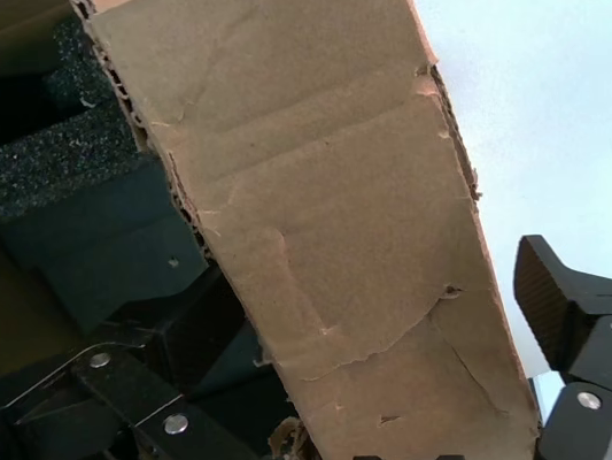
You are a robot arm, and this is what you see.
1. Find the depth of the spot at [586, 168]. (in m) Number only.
0.325
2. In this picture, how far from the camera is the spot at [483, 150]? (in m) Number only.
0.323
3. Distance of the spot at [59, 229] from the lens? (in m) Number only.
0.377
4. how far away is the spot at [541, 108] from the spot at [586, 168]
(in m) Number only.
0.054
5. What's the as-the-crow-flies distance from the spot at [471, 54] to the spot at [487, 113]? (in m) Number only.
0.038
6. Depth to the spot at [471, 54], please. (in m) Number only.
0.303
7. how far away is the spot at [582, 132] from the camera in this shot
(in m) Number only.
0.317
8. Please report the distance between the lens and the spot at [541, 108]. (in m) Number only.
0.312
